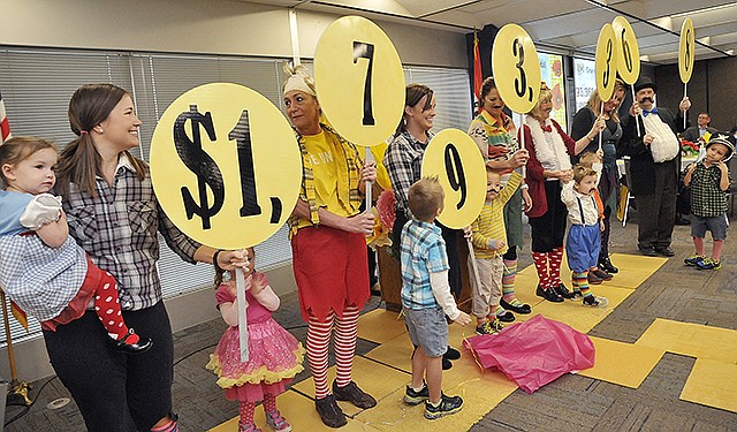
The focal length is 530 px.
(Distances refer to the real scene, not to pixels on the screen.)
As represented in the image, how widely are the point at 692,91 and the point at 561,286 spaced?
10.7 m

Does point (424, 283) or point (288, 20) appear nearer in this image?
point (424, 283)

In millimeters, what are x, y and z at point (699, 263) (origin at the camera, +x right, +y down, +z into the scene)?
(2603, 371, 4160)

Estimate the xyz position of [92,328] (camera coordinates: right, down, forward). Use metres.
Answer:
(-0.73, 0.30, 1.41)

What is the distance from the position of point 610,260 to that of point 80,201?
4.27m

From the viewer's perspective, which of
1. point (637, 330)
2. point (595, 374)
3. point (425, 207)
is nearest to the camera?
point (425, 207)

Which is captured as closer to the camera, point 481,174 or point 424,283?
point 424,283

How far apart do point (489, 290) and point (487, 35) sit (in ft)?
12.5

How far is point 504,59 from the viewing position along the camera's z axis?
8.79 feet

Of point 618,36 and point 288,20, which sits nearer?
point 618,36

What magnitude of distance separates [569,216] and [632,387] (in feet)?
4.36

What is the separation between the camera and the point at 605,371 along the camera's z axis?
2557mm

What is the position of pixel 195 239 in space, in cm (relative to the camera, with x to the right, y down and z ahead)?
(-50, 7, 152)

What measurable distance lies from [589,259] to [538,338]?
1.06 meters

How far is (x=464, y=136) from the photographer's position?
8.09 ft

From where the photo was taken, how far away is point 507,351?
2648 mm

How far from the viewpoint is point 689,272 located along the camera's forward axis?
13.4ft

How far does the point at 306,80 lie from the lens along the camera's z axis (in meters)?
2.05

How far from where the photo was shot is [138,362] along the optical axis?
1.49m

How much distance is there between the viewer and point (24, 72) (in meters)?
3.05

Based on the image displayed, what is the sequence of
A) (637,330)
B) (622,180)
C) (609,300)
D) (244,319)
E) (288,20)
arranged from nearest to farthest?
1. (244,319)
2. (637,330)
3. (609,300)
4. (288,20)
5. (622,180)

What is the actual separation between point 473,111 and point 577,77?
10.5ft

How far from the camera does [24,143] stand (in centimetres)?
139
